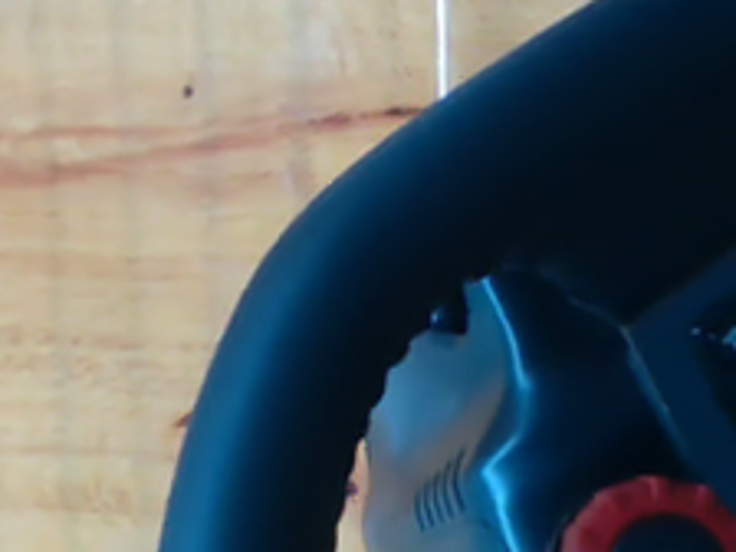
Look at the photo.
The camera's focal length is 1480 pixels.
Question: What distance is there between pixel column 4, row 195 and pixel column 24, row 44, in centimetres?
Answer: About 6.3 centimetres

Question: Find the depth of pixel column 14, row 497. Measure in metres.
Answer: About 0.632 metres

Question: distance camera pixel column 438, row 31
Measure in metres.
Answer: About 0.477 metres

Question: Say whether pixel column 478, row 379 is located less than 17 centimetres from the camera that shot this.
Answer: No

